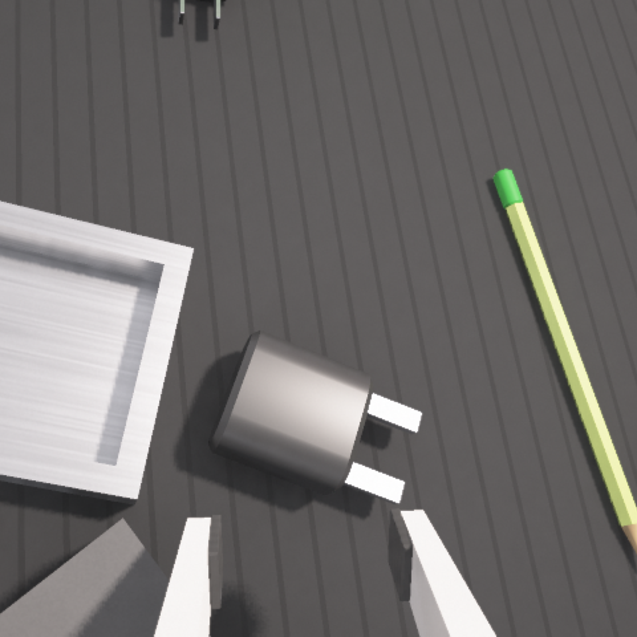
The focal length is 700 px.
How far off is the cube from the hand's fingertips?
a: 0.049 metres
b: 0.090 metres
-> a
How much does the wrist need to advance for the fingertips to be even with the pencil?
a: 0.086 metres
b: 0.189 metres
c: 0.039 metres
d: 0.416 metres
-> a
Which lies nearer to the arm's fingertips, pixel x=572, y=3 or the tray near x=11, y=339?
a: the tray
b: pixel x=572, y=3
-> a
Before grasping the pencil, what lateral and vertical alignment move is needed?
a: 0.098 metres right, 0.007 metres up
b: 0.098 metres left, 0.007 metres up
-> a
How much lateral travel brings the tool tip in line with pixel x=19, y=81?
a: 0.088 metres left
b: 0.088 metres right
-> a
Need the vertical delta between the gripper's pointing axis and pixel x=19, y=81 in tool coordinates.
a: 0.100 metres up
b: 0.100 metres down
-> a
